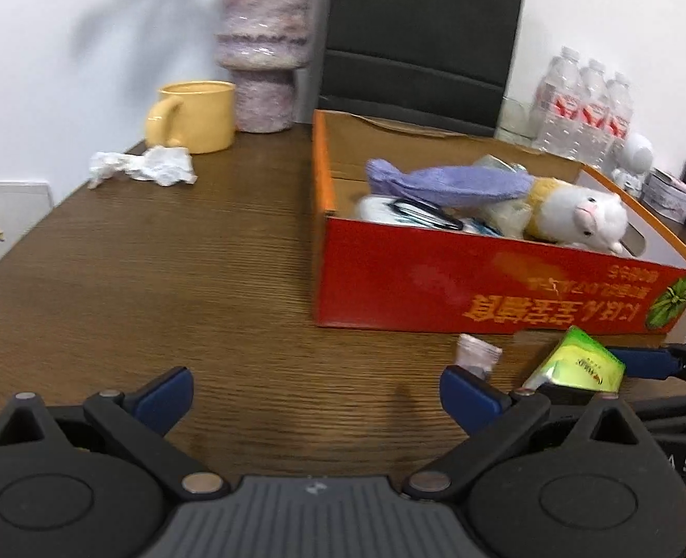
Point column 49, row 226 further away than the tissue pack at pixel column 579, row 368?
yes
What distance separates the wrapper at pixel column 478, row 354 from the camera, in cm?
around 20.5 cm
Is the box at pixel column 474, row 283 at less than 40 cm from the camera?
yes
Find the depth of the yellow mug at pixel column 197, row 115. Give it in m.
around 0.394 m
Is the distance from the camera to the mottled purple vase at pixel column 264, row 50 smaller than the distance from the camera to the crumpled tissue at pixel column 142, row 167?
no
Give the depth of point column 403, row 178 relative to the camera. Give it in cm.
around 29.9 cm
